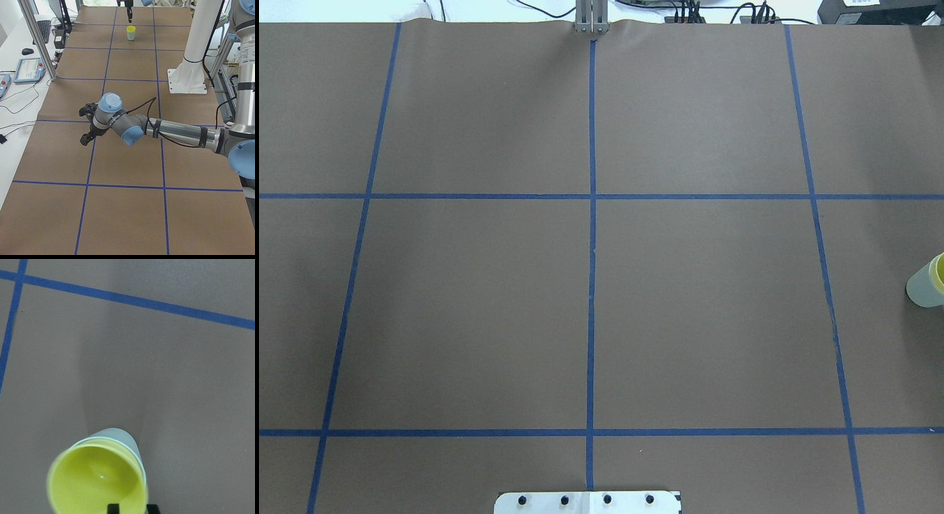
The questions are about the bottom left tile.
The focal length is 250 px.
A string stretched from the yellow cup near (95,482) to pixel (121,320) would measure 0.18 meters.
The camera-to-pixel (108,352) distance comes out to 0.29 meters.
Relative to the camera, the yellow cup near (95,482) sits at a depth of 0.24 meters.
